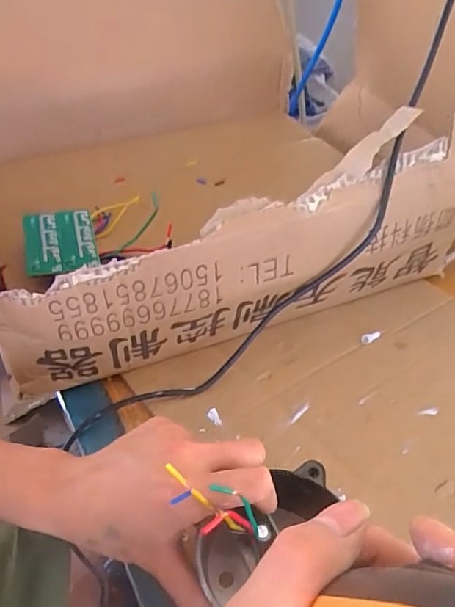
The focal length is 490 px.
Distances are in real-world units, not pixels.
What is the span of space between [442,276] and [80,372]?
1.313ft

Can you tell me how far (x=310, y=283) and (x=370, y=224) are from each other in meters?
0.067

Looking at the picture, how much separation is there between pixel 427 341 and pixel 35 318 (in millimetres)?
361

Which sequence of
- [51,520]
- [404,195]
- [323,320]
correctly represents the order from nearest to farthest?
[51,520]
[404,195]
[323,320]

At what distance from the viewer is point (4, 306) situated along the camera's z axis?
362mm

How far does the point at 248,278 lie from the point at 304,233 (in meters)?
0.060

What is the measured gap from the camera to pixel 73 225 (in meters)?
0.493

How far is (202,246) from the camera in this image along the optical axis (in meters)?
0.398

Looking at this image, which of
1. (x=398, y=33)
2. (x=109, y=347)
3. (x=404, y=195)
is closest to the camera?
(x=109, y=347)

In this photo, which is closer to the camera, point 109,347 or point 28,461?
point 28,461

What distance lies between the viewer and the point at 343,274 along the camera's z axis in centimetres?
48.4

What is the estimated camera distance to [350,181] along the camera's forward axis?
1.481ft

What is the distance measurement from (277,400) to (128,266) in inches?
6.79

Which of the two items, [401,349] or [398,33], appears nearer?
[401,349]

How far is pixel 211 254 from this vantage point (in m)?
0.404

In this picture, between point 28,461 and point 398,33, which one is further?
point 398,33

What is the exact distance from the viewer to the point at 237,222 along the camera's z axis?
0.419 m

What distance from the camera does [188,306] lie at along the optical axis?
16.52 inches

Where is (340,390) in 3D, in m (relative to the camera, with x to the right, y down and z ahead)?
(0.100, 0.084, 0.444)

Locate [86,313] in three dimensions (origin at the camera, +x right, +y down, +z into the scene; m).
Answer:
(-0.111, 0.013, 0.383)

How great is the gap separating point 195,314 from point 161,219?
0.817ft

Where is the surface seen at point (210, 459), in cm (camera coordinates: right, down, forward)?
(-1.1, 9.3, 27.4)

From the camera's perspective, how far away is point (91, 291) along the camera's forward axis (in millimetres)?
377
